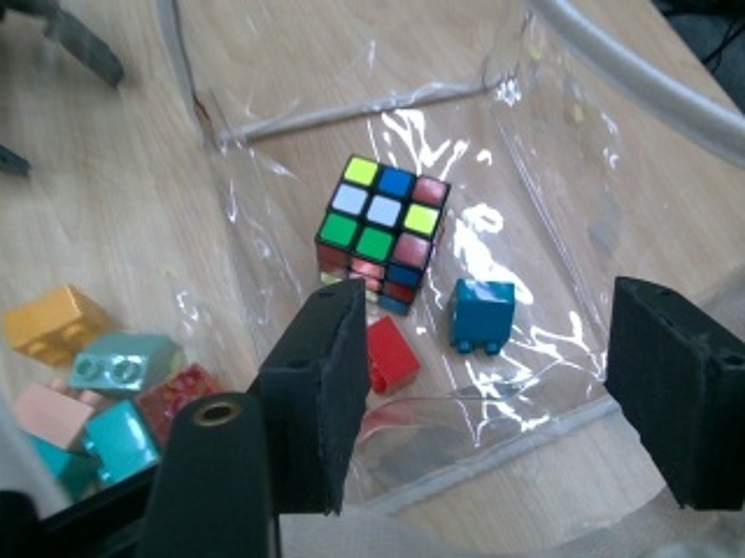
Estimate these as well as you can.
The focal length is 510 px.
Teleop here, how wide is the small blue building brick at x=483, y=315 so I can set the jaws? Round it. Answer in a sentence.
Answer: It measures about 3 cm.
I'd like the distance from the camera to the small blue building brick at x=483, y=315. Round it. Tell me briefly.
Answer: Roughly 27 cm from the viewpoint.
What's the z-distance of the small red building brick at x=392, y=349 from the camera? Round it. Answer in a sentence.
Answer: It's about 26 cm away.
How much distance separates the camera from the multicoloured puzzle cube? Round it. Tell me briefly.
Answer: About 25 cm.
